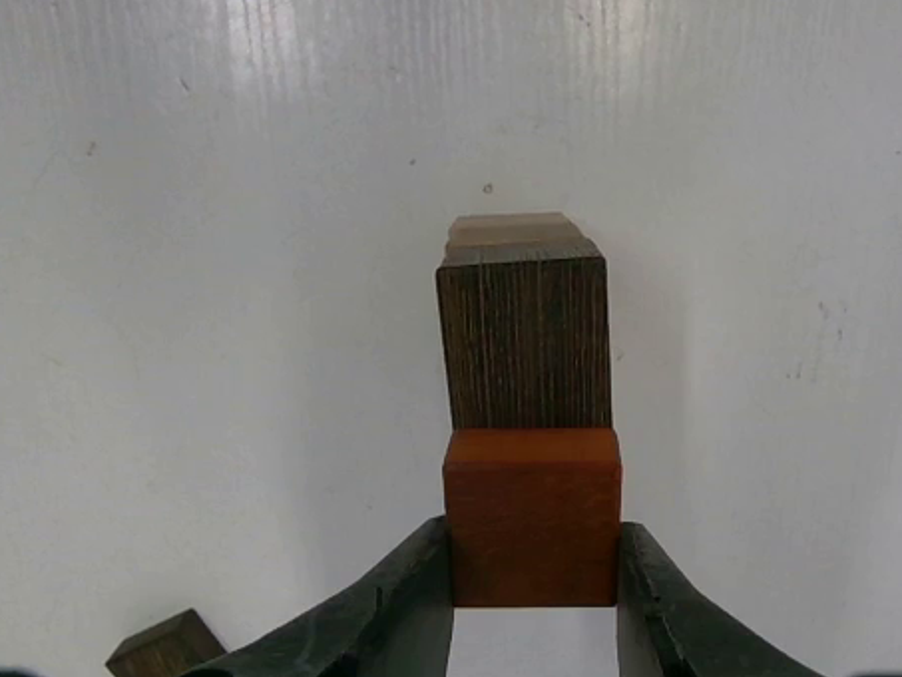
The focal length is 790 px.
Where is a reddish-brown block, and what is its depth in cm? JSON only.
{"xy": [532, 518], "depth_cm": 13.3}
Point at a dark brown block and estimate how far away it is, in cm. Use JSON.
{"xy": [524, 339], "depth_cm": 13.7}
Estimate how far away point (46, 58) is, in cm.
21.0
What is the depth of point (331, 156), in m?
0.223
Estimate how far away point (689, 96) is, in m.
0.222
